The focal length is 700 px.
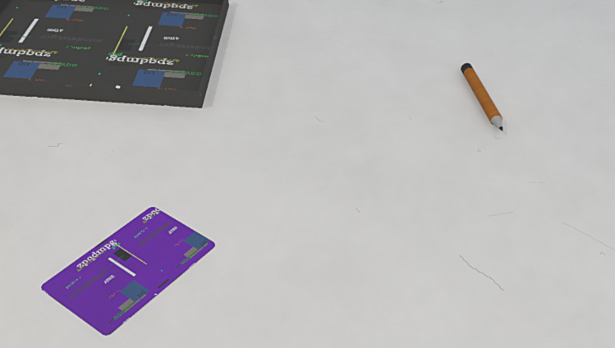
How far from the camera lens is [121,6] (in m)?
0.637

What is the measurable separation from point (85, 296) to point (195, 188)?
0.347 feet

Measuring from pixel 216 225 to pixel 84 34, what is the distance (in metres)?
0.258

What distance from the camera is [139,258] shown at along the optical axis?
0.406 metres

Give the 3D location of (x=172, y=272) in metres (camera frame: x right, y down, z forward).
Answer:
(-0.077, 0.056, 0.399)

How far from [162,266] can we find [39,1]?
0.353 m

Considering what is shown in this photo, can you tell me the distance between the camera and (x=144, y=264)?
40.2 centimetres

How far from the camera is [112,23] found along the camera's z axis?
2.011ft

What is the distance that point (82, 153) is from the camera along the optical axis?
0.477m

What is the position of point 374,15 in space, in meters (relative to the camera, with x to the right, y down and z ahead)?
(0.063, -0.150, 0.660)

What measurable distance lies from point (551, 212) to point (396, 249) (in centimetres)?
11.3

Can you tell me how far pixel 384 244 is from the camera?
1.401 feet

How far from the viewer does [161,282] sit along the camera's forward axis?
1.288 ft

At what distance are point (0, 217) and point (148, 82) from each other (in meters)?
0.166

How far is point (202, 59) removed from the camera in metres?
0.575

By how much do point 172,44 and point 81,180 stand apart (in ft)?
0.586

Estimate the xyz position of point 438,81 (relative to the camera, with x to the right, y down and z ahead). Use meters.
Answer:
(0.108, -0.076, 0.576)

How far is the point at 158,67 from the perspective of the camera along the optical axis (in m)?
0.562
